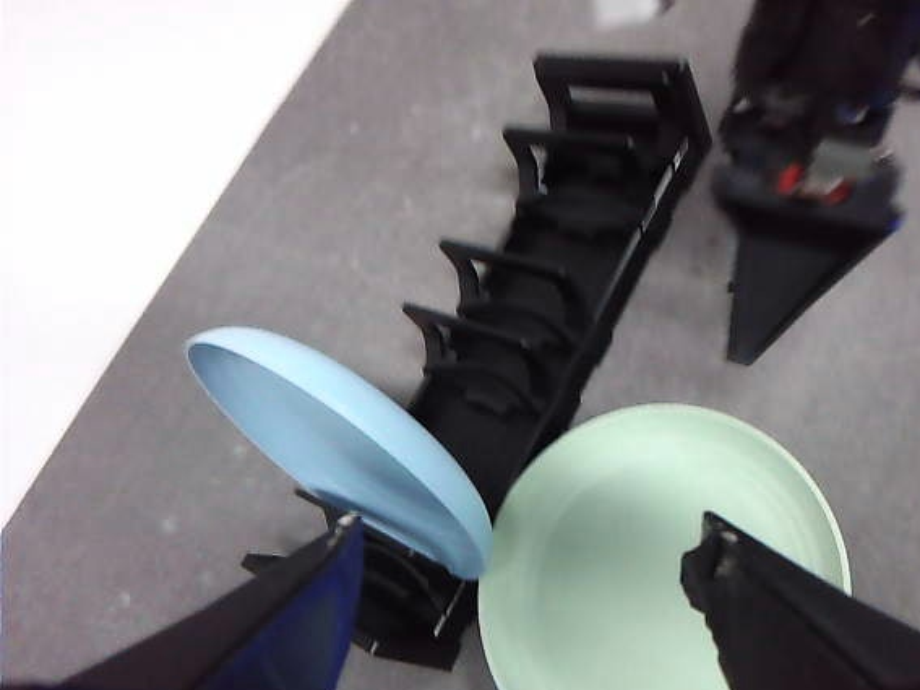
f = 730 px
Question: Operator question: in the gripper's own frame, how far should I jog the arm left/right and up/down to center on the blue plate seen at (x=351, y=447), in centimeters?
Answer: 11.4 to the left and 12.5 down

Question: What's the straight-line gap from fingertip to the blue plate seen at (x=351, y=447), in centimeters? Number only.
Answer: 35.2

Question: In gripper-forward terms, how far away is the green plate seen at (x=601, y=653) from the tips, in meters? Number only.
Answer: 0.226

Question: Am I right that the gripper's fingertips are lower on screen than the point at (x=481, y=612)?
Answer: no

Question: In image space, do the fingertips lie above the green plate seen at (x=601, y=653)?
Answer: yes

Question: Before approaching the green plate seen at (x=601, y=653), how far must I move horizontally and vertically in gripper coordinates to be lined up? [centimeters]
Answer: 4.0 to the right and 21.6 down

